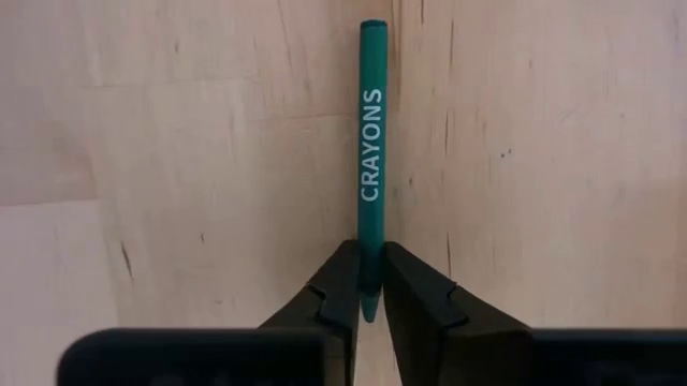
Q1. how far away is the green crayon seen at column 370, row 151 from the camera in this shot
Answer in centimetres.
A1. 9.1 centimetres

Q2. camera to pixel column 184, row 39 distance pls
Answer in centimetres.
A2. 9.0 centimetres

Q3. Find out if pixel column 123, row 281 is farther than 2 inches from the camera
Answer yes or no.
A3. yes

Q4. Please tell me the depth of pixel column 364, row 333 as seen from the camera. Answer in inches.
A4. 4.1 inches

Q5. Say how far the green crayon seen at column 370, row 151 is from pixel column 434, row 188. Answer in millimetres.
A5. 23 millimetres

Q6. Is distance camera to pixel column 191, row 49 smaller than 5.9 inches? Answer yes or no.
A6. yes

